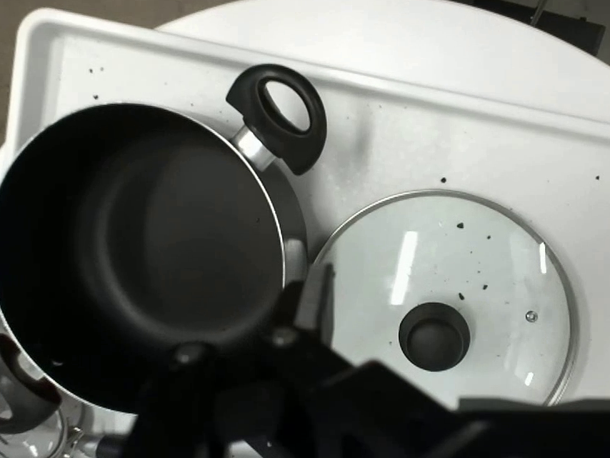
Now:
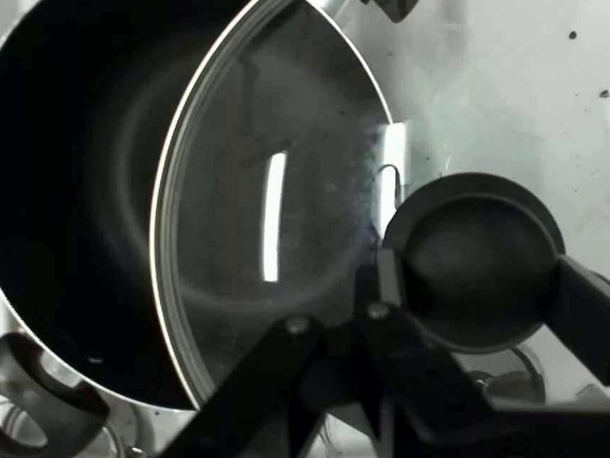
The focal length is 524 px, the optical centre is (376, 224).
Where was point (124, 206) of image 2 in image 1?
[100, 245]
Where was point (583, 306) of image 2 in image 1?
on the gripper
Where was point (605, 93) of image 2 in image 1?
[460, 225]
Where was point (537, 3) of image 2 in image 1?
[421, 154]
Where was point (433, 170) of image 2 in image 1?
[333, 258]
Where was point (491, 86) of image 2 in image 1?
[382, 205]
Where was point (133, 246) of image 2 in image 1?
[102, 276]
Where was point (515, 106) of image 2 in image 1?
[397, 223]
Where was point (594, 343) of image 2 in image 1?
on the gripper
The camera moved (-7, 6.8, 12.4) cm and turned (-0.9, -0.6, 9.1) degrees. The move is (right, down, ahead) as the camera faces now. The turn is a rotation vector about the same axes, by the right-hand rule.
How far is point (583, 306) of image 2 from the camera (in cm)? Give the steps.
Same point in image 1: it moves with the camera, so can't triangulate
Depth ≈ 13.8 cm
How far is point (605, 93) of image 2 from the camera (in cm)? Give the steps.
Same point in image 1: (460, 225)
Lens distortion: small
Corrected for the turn = (460, 225) rotated by (0.9, 0.6, -9.1) degrees = (464, 203)
Disparity in x = 464 - 605 = -141 px
Pixels from centre = 464 - 376 = 88 px
Depth = (focal length · move right - pixels from centre · move ahead) / disparity = (524 · (-7) - 88 · 12.4) / (-141) = (-3668 - 1091.2) / (-141) = -4759.2 / (-141) = 33.8 cm
